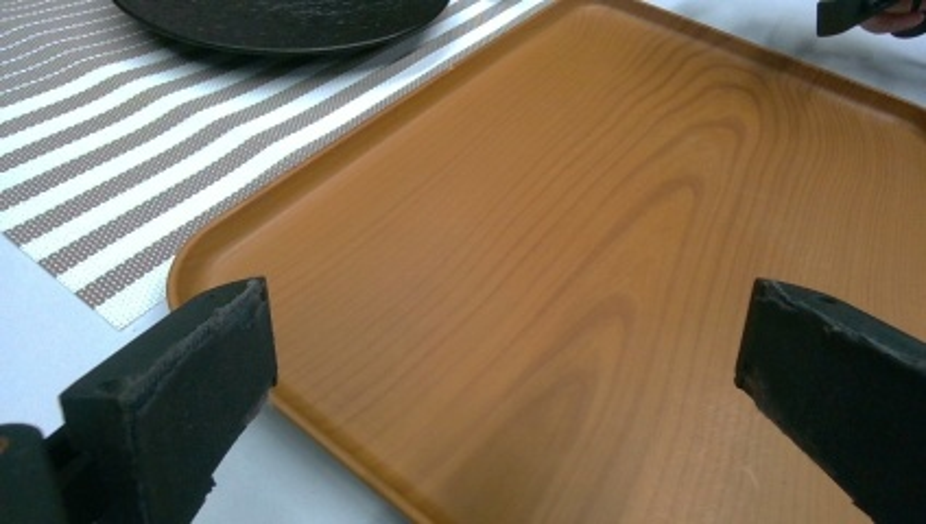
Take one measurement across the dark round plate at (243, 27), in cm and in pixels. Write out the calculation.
True span ≈ 14.4 cm
Edges: (149, 27), (420, 27)
Span in pixels = 420 − 149 = 271 px
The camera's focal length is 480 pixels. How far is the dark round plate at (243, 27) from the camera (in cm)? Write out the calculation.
Depth = focal length × true span ÷ span in pixels = 480 × 14.4 ÷ 271 = 25.5 cm
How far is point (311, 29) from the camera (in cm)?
28.6
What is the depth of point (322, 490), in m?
0.137
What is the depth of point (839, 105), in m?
0.313
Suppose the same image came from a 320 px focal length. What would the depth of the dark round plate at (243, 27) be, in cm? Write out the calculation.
Depth = focal length × true span ÷ span in pixels = 320 × 14.4 ÷ 271 = 17.0 cm
